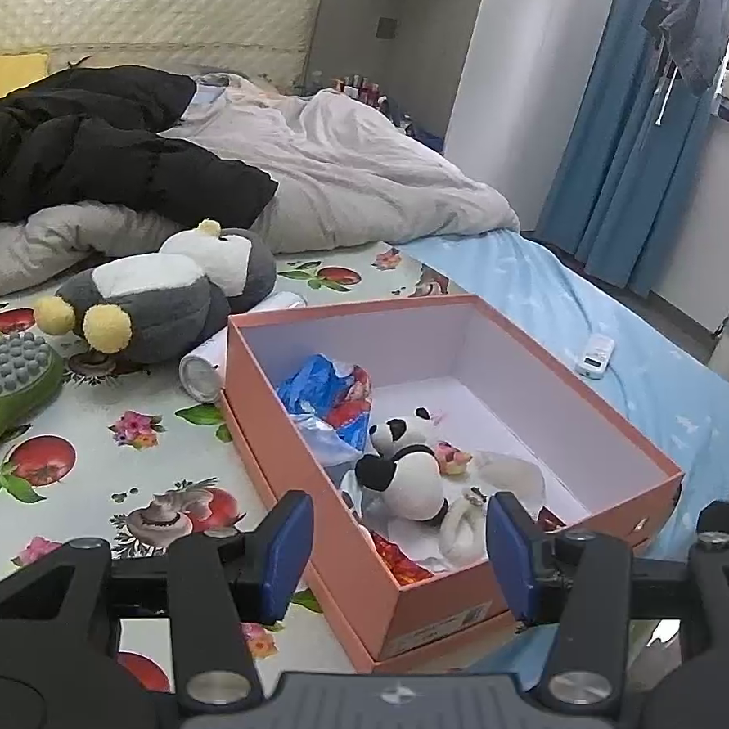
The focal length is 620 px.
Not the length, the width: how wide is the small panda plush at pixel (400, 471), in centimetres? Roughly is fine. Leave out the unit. 7
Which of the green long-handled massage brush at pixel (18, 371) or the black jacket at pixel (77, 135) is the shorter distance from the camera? green long-handled massage brush
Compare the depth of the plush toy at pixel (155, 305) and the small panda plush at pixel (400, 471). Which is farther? plush toy
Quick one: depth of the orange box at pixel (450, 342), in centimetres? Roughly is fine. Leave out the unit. 75
